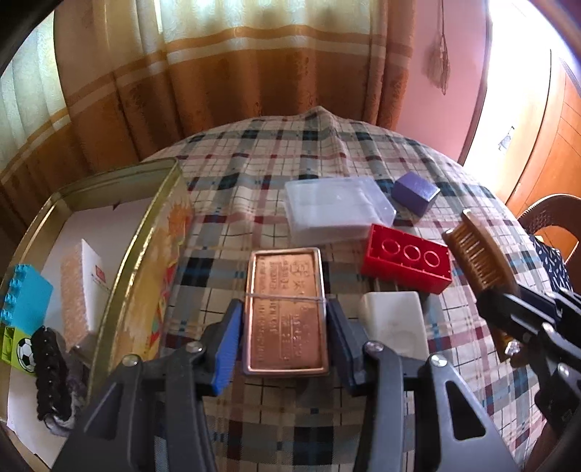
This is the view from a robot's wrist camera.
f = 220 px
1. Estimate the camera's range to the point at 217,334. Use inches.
3.4 inches.
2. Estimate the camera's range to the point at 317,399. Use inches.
3.9 inches.
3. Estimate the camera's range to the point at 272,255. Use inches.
5.2 inches.
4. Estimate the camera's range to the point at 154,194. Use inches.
7.1 inches.
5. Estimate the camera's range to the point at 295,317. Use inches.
4.2 inches.
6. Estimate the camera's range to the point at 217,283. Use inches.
5.8 inches.
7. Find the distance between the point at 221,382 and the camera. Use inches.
2.7 inches.
